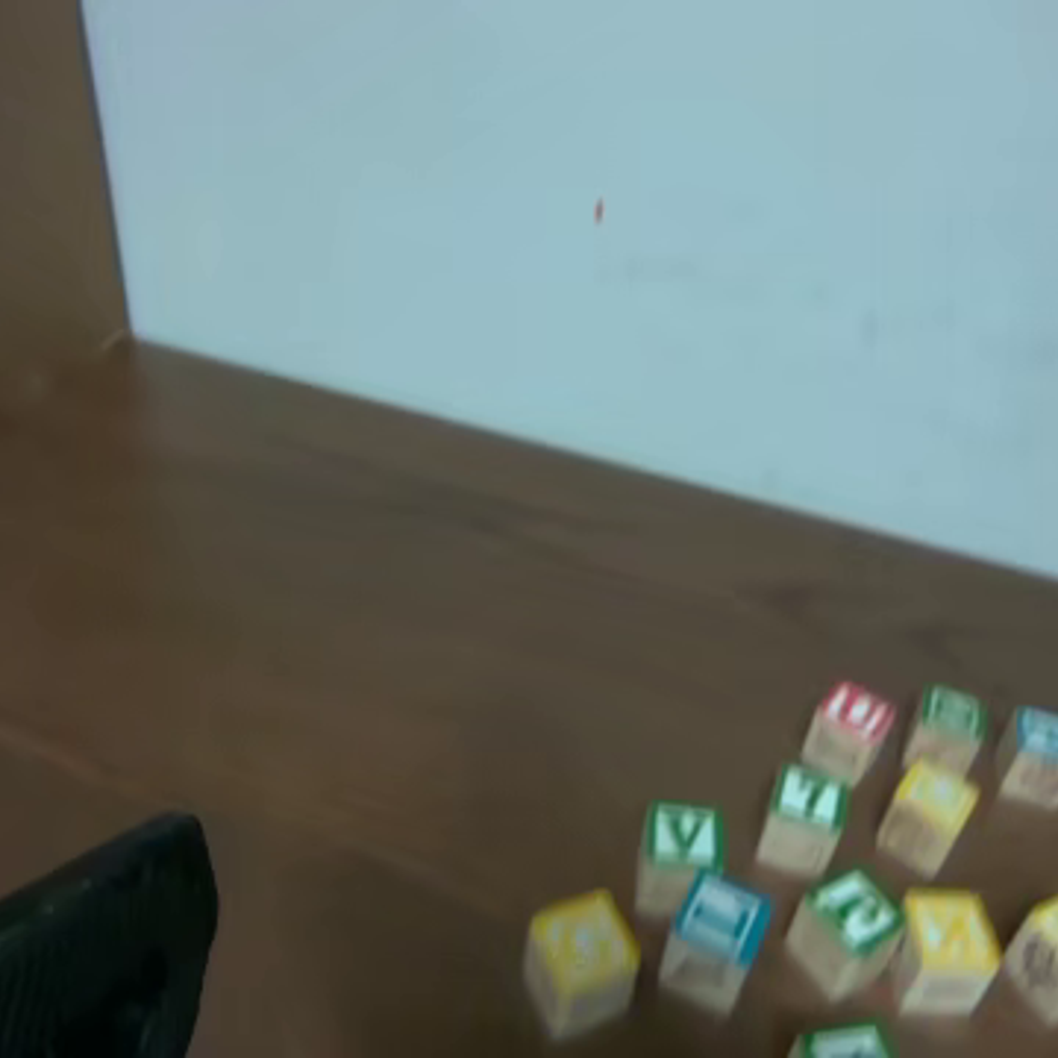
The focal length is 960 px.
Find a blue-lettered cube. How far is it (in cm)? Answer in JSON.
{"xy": [721, 921], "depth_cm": 34.5}
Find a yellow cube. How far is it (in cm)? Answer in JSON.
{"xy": [950, 950], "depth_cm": 35.1}
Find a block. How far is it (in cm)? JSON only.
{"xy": [847, 927], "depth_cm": 35.2}
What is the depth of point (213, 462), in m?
0.592
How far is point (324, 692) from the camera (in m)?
0.450
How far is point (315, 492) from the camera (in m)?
0.584
